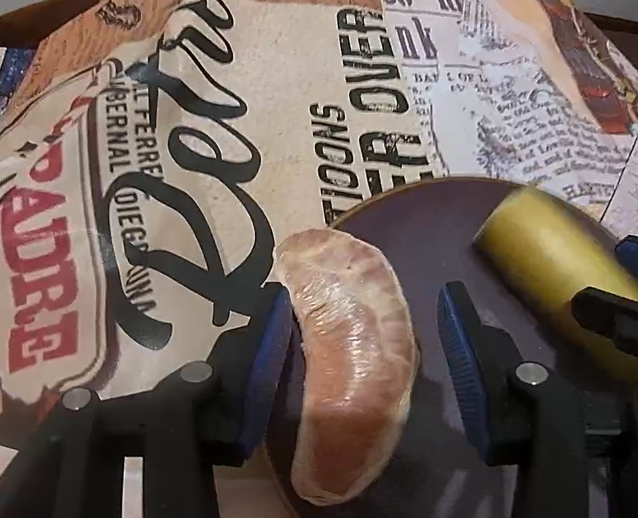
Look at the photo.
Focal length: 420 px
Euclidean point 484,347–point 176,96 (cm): 23
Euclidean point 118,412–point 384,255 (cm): 13
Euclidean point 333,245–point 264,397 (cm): 8
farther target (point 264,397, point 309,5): point 309,5
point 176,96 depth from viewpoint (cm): 24
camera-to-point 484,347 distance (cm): 9
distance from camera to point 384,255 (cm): 17
